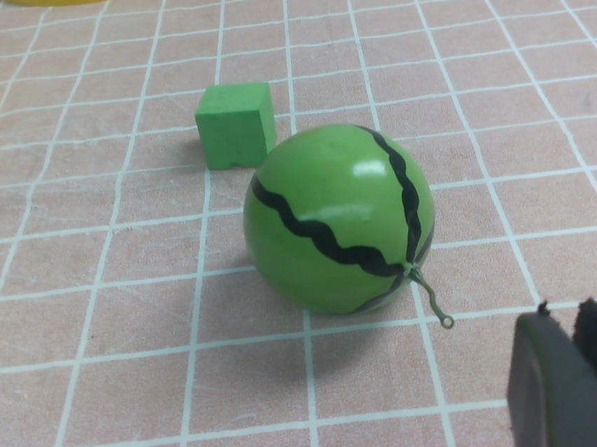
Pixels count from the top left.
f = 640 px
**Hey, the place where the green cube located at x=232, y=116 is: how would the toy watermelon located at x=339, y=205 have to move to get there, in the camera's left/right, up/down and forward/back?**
Left by 0.050 metres, up by 0.046 metres and forward by 0.100 metres.

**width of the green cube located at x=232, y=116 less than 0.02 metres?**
No.

